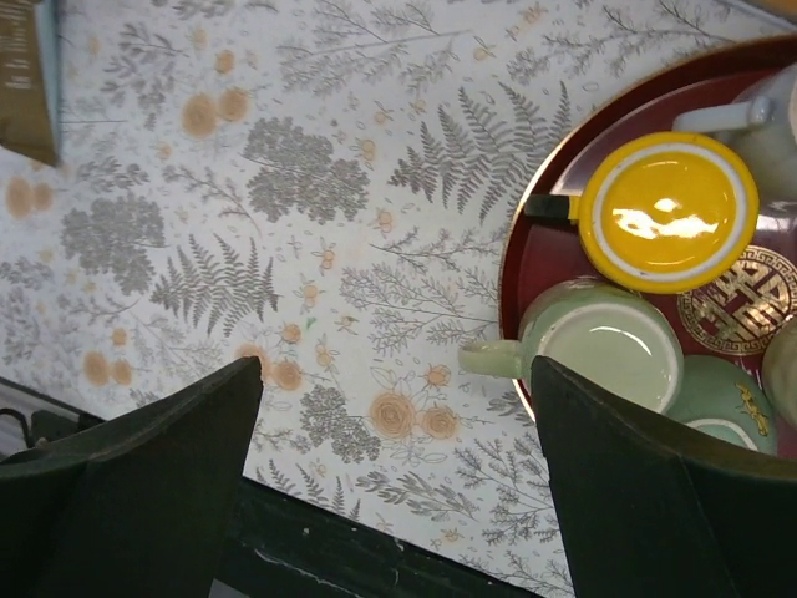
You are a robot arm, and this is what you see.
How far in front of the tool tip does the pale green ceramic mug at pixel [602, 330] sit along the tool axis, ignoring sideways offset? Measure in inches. 2.8 in
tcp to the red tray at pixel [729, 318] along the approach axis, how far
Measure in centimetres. 11.4 cm
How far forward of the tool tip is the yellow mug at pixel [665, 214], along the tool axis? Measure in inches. 4.4 in
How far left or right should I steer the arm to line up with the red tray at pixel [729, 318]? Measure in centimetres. 21.4 cm right
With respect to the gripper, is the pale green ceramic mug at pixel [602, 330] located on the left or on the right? Right
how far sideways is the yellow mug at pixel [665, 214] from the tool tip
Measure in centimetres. 13.5 cm right
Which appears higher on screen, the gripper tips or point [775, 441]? The gripper tips
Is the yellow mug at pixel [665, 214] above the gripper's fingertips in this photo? Yes
